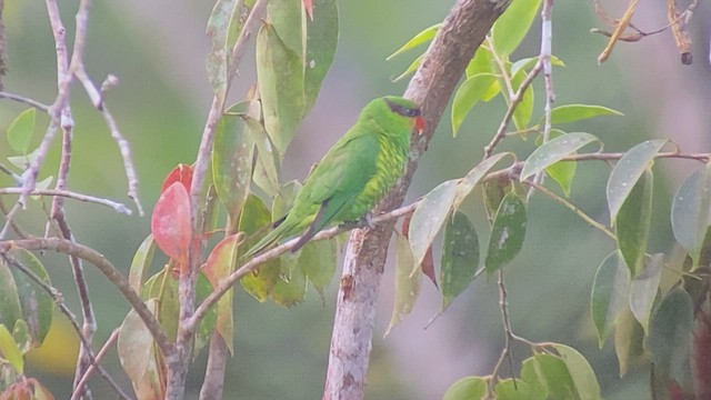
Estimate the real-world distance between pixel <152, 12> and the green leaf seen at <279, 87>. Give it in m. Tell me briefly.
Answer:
approx 0.369 meters
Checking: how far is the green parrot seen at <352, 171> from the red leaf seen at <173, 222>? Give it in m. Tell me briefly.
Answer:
Around 0.150 meters, point to point.
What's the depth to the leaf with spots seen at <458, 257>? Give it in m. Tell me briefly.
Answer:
0.857 meters from the camera.
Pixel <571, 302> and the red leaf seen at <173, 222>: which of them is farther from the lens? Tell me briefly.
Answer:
Pixel <571, 302> is further away.
